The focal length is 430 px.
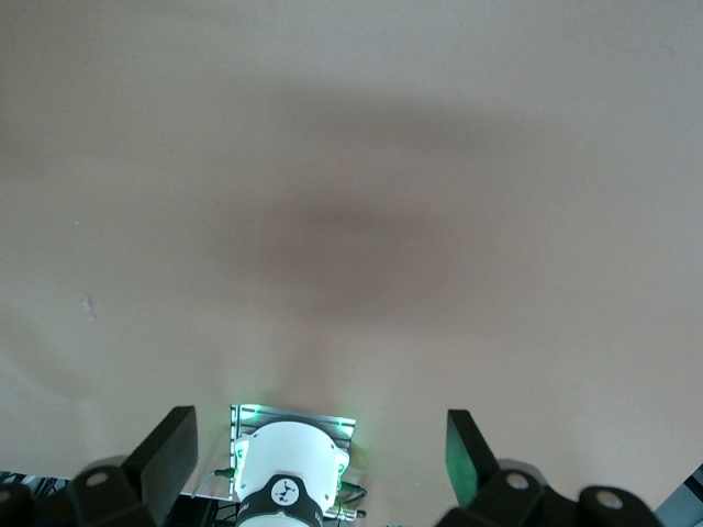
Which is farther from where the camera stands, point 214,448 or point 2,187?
point 214,448

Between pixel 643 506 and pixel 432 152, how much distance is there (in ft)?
1.306

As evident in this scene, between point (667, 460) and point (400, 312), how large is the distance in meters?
0.539

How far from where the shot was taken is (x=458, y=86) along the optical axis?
418 millimetres

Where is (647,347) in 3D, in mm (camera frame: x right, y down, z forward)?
(401, 113, 575)

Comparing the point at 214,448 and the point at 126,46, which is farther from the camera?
the point at 214,448

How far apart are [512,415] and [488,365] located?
0.382 feet

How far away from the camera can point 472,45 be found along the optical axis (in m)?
0.400

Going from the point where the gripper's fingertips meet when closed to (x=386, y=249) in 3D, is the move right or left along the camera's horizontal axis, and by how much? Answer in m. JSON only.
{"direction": "right", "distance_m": 0.049}

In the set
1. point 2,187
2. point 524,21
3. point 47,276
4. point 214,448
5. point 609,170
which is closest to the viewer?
point 524,21

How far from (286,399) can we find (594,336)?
450 mm

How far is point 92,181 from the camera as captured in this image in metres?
0.482

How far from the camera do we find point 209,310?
569 mm

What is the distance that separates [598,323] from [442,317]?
20.6 centimetres

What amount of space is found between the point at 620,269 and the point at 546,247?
10.0cm

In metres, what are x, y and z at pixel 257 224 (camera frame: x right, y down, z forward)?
(-0.114, -0.048, 0.502)

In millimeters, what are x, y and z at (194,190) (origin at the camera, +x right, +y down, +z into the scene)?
(-182, -85, 484)

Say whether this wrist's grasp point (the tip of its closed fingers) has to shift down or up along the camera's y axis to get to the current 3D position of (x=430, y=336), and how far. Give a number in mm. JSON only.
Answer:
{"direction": "down", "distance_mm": 37}

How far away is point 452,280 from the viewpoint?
53.1cm

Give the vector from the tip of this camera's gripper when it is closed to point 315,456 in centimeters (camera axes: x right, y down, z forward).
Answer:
(-4.7, 22.9, 47.6)

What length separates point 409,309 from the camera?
0.556 metres

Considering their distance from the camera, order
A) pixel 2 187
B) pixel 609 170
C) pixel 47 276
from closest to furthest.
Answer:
pixel 609 170 → pixel 2 187 → pixel 47 276

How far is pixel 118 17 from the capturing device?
399mm

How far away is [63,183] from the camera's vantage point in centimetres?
48.5

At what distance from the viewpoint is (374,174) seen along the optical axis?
1.529 feet

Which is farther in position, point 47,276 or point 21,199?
point 47,276

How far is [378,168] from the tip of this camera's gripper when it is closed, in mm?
344
